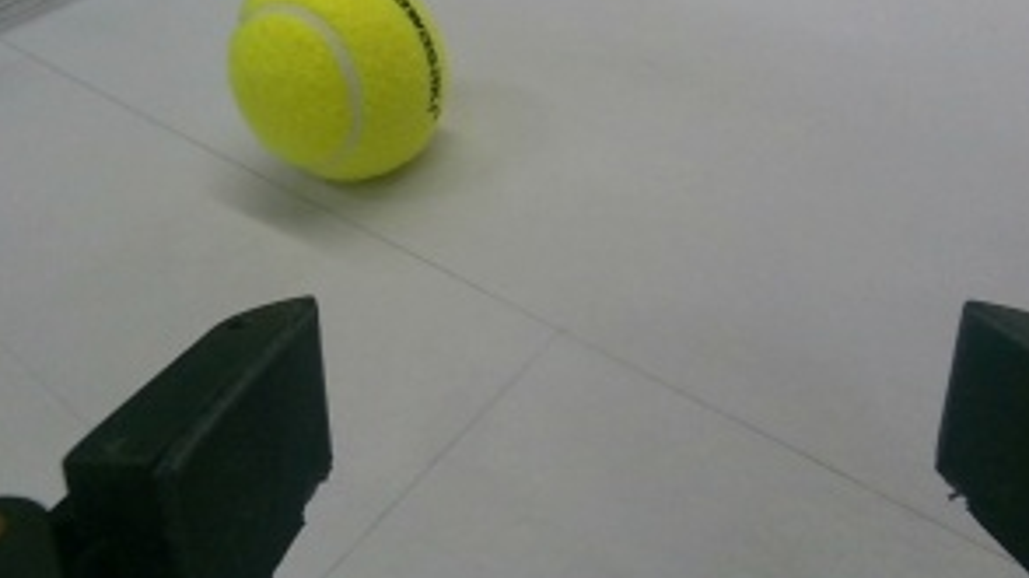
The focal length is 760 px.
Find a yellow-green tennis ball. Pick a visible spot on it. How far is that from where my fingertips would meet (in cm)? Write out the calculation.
Where the fingertips would meet: at (622, 345), depth ≈ 11.2 cm
Yellow-green tennis ball: at (337, 71), depth ≈ 21.2 cm
Forward = object depth − fingertip depth = 21.2 − 11.2 = 10.0 cm
Right of the fingertips ≈ -7.2 cm
Down from the fingertips ≈ -7.0 cm
Distance = √(forward² + right² + down²) = √(10.0² + (-7.2)² + (-7.0)²) = 14.2 cm
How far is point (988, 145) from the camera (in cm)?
24.2
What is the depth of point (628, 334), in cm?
20.1
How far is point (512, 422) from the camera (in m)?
0.184
